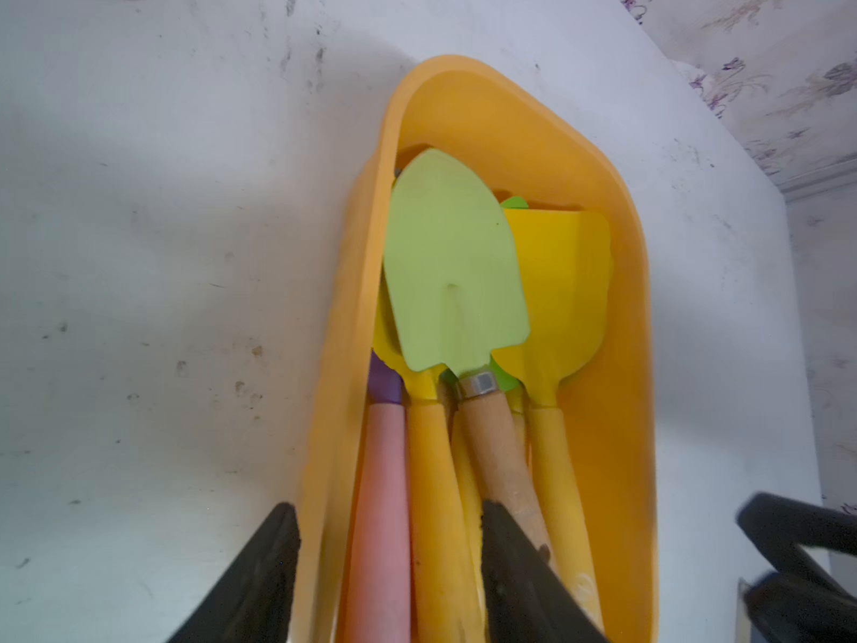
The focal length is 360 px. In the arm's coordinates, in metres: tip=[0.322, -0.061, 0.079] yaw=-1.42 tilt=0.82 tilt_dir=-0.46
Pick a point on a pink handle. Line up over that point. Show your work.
Pink handle: at (377, 612)
Going straight down, the gripper lands at: (313, 469)
Offset right in the image: about 0.019 m
Offset up in the image: about -0.047 m
Image right, in the arm's axes = (cos(yaw), sin(yaw)) = (cos(-1.42), sin(-1.42)) = (0.150, -0.989)
Image up, in the arm's axes = (-sin(yaw), cos(yaw)) = (0.989, 0.150)
Move = offset right * image right + offset up * image up = 0.019 * (0.150, -0.989) + (-0.047) * (0.989, 0.150) = (-0.044, -0.026) m
Goal = tip + move = (0.322, -0.061) + (-0.044, -0.026) = (0.278, -0.087) m
Distance to move = sqrt((-0.044)^2 + (-0.026)^2) = 0.051 m
Lined up before moving (within 0.02 m)? 0.051 >= 0.02, so no
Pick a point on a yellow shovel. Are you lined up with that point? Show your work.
Yellow shovel: at (562, 242)
Going straight down, the gripper lands at: (313, 469)
Offset right in the image: about 0.127 m
Offset up in the image: about 0.107 m
Image right, in the arm's axes = (cos(yaw), sin(yaw)) = (cos(-1.42), sin(-1.42)) = (0.150, -0.989)
Image up, in the arm's axes = (-sin(yaw), cos(yaw)) = (0.989, 0.150)
Move = offset right * image right + offset up * image up = 0.127 * (0.150, -0.989) + 0.107 * (0.989, 0.150) = (0.125, -0.110) m
Goal = tip + move = (0.322, -0.061) + (0.125, -0.110) = (0.447, -0.171) m
Distance to move = sqrt(0.125^2 + (-0.110)^2) = 0.167 m
Lined up (within 0.02 m)? 0.167 >= 0.02, so no
